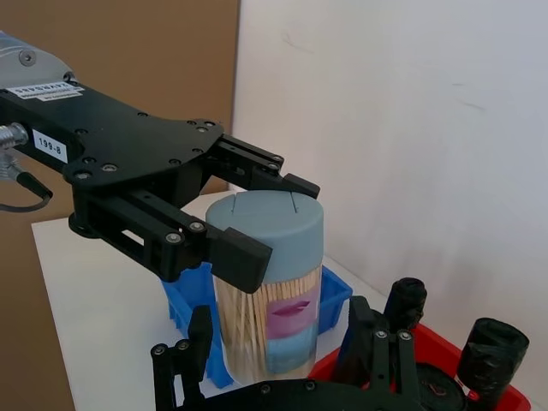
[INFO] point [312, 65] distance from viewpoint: 652 mm
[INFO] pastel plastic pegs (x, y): No pastel plastic pegs in this image
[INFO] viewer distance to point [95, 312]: 506 mm
